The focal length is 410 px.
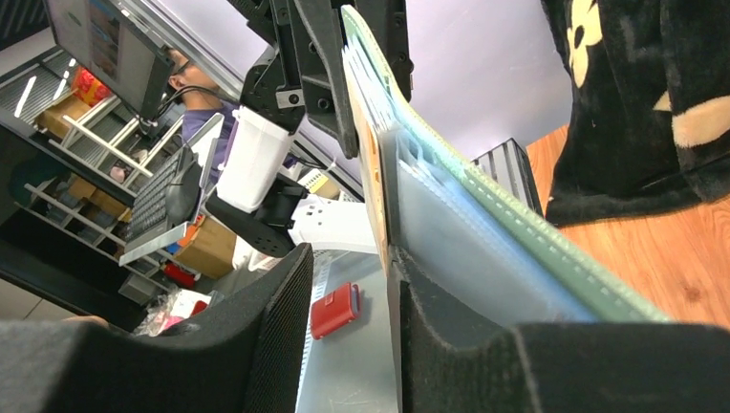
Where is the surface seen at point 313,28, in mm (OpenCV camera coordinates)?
(-23, -79, 180)

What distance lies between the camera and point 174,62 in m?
0.55

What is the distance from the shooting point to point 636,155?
43.5cm

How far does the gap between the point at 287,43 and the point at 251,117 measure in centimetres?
16.2

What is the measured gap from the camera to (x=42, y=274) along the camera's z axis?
350.8 centimetres

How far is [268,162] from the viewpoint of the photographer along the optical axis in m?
0.44

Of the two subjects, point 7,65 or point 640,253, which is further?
point 7,65

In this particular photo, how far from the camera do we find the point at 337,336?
0.74m

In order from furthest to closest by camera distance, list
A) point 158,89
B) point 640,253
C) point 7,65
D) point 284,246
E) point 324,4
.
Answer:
1. point 7,65
2. point 158,89
3. point 284,246
4. point 640,253
5. point 324,4

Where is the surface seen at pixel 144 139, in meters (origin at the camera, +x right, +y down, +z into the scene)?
(-2.273, -0.696, 4.219)

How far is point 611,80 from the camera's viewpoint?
16.75 inches

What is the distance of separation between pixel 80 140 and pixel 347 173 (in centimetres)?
400.1

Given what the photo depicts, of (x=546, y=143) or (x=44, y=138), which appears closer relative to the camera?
(x=546, y=143)

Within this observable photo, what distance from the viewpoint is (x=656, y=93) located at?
391 millimetres

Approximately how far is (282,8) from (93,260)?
4907mm

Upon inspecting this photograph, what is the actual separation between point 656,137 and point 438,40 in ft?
1.14

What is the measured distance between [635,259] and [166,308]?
145.58 inches

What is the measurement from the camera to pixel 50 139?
3.80 meters

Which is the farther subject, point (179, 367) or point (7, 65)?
point (7, 65)

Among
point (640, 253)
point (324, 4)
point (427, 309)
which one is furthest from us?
point (640, 253)

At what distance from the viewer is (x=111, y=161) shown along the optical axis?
3.94 m

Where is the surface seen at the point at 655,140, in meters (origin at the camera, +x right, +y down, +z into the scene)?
(0.294, -0.067, 0.409)

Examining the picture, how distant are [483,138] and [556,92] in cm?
14.0
